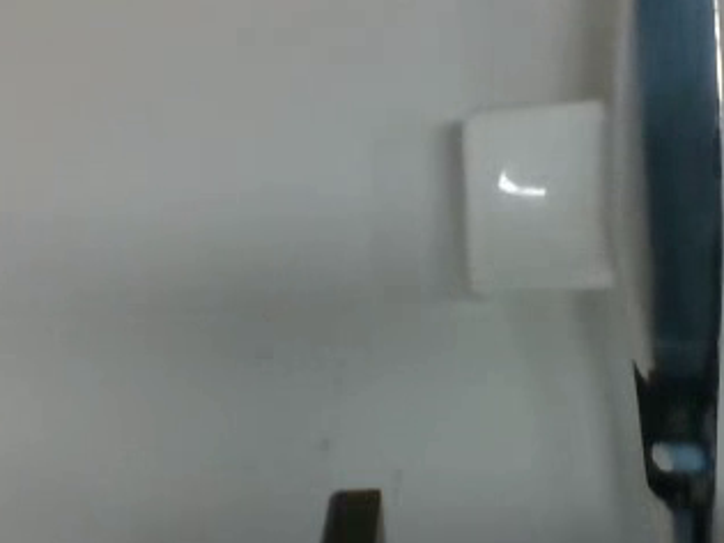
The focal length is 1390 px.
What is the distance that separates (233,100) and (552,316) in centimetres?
7.1

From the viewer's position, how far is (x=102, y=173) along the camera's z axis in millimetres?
264

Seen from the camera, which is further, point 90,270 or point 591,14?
point 90,270

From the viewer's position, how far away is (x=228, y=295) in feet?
0.842

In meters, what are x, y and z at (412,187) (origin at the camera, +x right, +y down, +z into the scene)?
(0.009, -0.015, 0.248)

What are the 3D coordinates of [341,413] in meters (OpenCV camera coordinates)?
(-0.004, 0.026, 0.250)

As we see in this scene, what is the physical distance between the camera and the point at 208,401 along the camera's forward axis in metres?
0.257

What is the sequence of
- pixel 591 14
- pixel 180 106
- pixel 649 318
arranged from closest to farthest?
1. pixel 649 318
2. pixel 591 14
3. pixel 180 106

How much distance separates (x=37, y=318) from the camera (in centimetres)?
26.7

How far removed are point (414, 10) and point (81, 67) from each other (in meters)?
0.064

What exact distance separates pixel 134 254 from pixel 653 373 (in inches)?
3.96

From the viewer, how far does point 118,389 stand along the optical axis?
0.262m

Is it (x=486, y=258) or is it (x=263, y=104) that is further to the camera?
(x=263, y=104)

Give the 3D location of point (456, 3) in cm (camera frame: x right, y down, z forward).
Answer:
(1.7, -4.7, 24.7)

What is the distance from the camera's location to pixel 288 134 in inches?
10.02

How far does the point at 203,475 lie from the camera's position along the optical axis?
0.844 feet

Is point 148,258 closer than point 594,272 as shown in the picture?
No

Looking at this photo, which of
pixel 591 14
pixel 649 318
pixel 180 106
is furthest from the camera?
pixel 180 106

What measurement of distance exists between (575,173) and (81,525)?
4.51 inches

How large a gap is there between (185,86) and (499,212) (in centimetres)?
6.7

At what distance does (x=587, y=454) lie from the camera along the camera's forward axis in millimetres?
238

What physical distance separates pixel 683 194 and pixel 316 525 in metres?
0.090

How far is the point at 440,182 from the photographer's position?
24.7 cm
